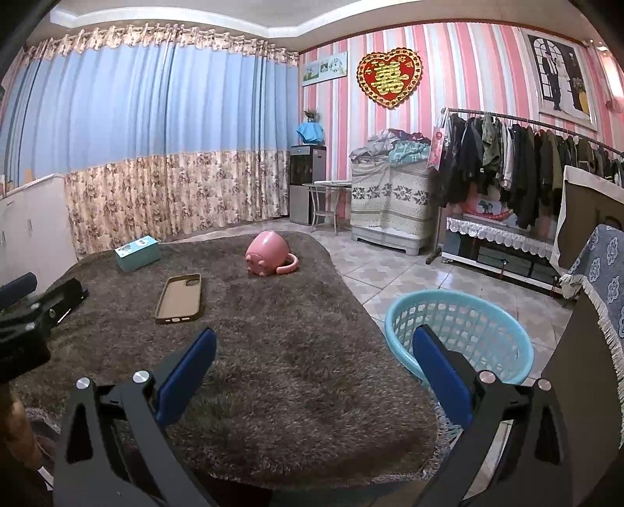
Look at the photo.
The distance between the camera and pixel column 276, row 110 comes out to 8.9 feet.
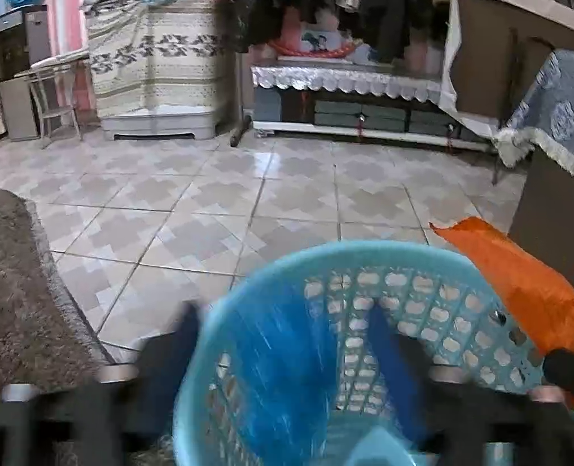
The distance between the camera and pixel column 319, row 257 comes out to 0.8 feet.
